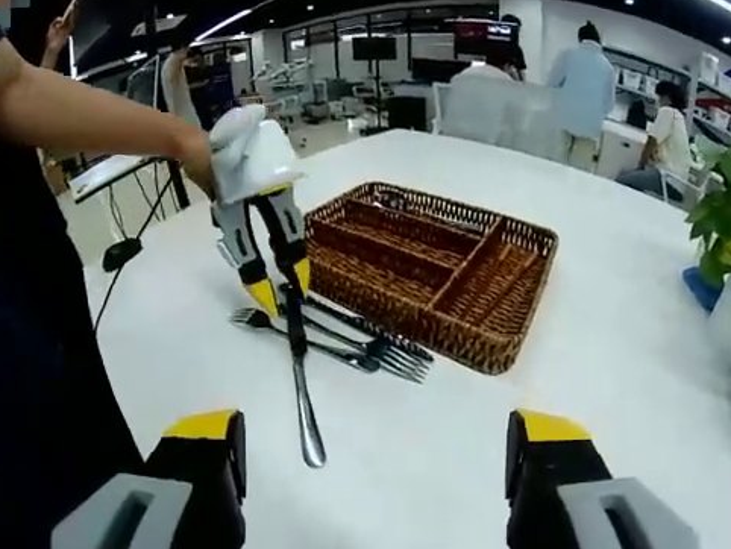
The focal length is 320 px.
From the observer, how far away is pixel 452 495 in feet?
0.680

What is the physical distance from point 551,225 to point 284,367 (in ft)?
1.737

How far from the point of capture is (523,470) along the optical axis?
0.225 ft

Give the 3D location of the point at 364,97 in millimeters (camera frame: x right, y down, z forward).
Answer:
(-24, -2995, 4853)

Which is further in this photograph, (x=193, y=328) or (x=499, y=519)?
(x=193, y=328)

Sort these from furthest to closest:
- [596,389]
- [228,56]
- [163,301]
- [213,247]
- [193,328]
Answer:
1. [228,56]
2. [213,247]
3. [163,301]
4. [193,328]
5. [596,389]

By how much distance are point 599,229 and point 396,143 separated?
706 mm

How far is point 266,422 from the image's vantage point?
271mm

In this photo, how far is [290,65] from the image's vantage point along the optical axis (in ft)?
15.166

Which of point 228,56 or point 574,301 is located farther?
point 228,56

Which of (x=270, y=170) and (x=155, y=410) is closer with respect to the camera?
(x=270, y=170)

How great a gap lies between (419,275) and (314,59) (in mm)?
6278

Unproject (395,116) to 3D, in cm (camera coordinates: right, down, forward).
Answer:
(41.3, -224.9, 414.5)

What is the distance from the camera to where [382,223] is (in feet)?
1.684

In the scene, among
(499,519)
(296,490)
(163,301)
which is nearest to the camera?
(499,519)

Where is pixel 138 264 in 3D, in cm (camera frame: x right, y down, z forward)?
(-43.7, -1.8, 50.6)

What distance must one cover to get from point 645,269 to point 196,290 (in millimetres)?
759

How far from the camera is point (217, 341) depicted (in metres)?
0.354

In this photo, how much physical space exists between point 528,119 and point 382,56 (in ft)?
11.805

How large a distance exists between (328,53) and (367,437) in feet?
20.884

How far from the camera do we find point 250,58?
500.3cm

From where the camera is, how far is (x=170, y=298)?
42.4 cm

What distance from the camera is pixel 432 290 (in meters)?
0.399
